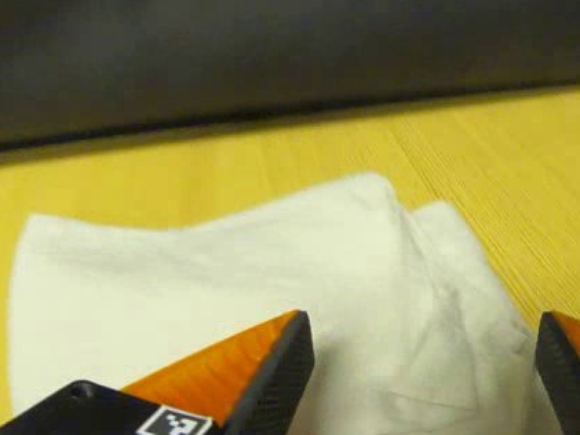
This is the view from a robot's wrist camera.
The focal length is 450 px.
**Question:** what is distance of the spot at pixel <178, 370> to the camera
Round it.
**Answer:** 0.12 m

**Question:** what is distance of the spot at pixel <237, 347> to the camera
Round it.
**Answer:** 0.14 m

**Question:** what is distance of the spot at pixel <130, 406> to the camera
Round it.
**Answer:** 0.10 m

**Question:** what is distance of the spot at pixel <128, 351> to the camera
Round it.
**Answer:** 0.23 m

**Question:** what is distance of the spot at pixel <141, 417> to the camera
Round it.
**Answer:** 0.09 m

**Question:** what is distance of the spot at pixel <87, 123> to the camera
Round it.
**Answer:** 0.37 m

